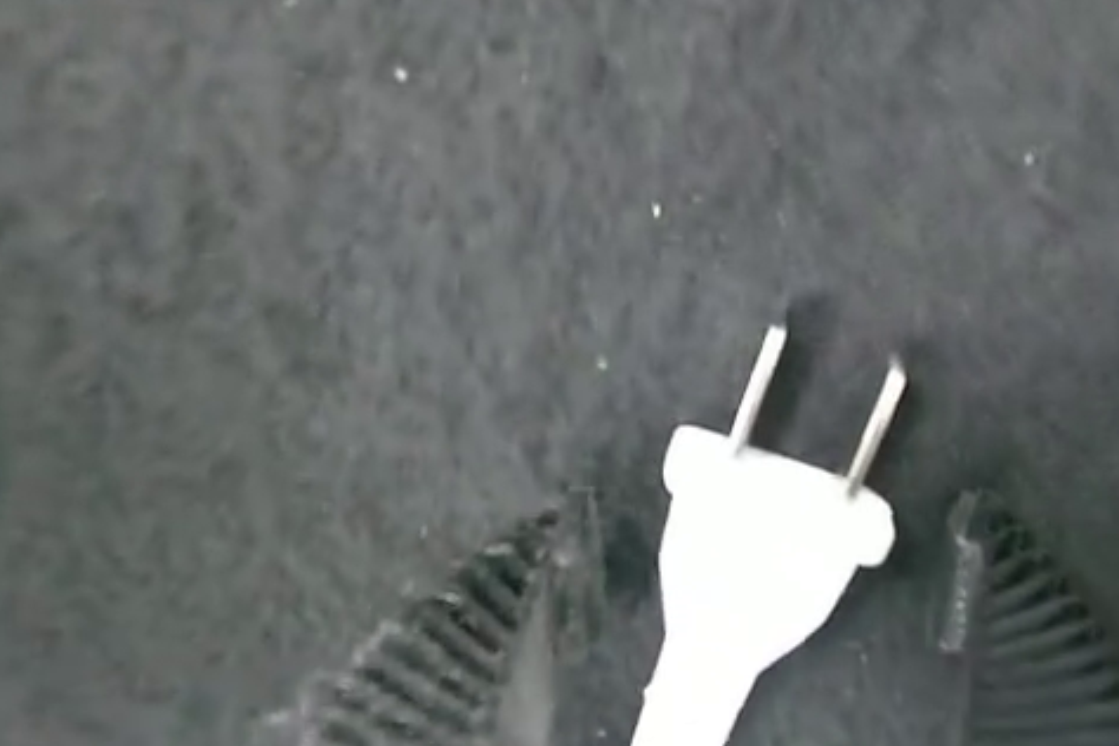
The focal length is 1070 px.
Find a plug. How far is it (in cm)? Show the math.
Location: (751, 589)
Edge pixels: (660, 551), (855, 574)
Size in pixels = sqrt((855 - 660)^2 + (574 - 551)^2) = 196 px
Physical size: about 2.1 cm
Distance = focal length * physical size / size in pixels = 1070 * 2.1 / 196 = 11.5 cm
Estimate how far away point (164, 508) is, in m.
0.124
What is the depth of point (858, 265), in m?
0.109
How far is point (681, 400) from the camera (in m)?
0.115
